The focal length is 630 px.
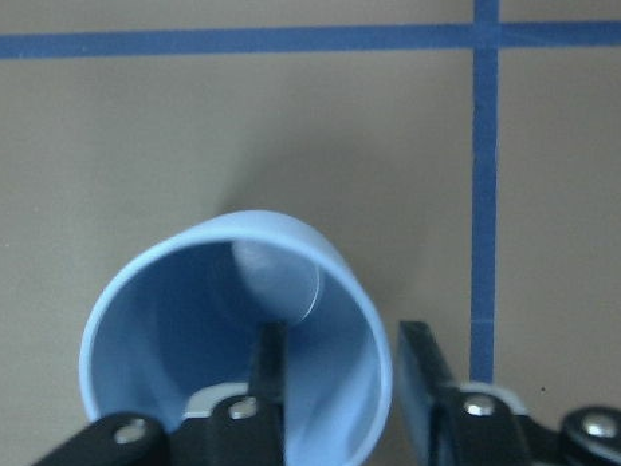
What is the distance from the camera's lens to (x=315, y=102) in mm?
250

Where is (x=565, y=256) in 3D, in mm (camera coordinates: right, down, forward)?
(104, 9, 258)

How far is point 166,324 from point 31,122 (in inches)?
4.36

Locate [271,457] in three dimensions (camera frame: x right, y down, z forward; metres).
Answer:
(-0.006, 0.033, 0.094)

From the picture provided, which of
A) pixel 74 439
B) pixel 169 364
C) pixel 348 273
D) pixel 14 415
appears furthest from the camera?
pixel 14 415

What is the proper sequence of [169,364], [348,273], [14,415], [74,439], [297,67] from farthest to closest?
[14,415] > [297,67] > [169,364] > [348,273] > [74,439]

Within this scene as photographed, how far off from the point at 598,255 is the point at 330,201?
4.39 inches

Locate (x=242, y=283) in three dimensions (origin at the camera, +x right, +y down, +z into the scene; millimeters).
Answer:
(-28, 20, 256)

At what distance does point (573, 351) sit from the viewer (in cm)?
26.5

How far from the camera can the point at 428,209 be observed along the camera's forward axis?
256 millimetres

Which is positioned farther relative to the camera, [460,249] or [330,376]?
[460,249]

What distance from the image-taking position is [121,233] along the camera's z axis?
0.259m

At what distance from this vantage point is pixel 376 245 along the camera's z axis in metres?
0.258

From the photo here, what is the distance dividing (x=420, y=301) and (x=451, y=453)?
15.7cm

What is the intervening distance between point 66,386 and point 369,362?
15.5 centimetres

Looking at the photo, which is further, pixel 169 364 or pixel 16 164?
pixel 16 164

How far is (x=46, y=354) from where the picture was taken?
26.7 centimetres

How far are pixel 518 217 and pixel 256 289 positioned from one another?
110 millimetres

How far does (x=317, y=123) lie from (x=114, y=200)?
0.291 ft

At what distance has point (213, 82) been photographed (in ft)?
0.817

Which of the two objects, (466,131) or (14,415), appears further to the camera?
(14,415)

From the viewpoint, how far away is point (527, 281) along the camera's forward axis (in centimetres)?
26.0

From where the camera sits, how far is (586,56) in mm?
246
